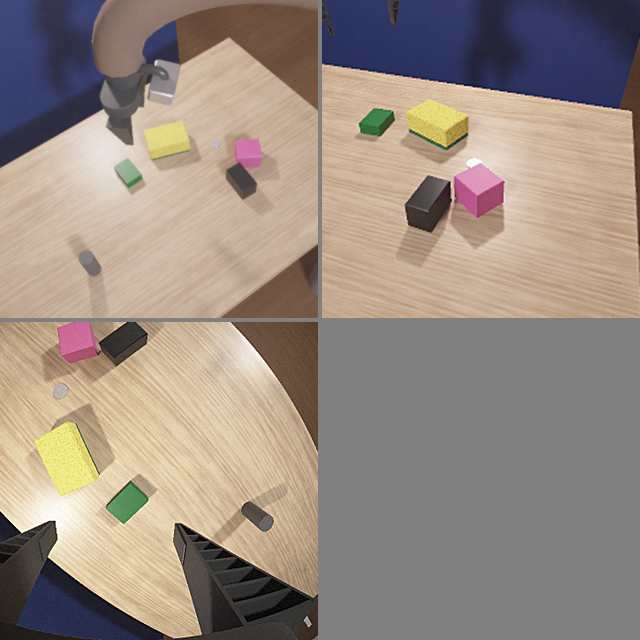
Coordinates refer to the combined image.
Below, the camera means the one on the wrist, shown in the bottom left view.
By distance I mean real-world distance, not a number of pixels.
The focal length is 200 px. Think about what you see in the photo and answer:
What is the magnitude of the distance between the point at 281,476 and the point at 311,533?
0.194m

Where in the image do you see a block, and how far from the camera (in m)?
(126, 502), 0.289 m

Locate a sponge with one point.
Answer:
(67, 458)

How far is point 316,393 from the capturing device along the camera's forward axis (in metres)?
1.055

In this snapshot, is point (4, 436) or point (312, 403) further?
point (312, 403)

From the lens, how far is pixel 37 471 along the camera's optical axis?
282 millimetres

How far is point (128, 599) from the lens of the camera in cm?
36.2

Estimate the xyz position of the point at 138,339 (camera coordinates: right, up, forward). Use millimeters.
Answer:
(-22, 182, 217)

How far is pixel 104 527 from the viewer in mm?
316

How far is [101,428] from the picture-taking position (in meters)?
0.278

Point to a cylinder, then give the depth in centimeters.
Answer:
[257,516], 28.5 centimeters

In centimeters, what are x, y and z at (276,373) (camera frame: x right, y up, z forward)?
(74.3, 65.0, 100.1)

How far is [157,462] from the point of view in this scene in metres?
0.299

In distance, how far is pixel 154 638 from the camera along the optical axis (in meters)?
0.730

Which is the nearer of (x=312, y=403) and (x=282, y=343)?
(x=282, y=343)

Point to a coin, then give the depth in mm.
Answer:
(60, 391), 254 mm

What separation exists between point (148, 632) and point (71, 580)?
425 millimetres

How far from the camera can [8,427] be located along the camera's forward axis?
0.257m

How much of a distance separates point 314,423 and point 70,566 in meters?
1.589

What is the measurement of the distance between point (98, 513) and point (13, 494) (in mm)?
156
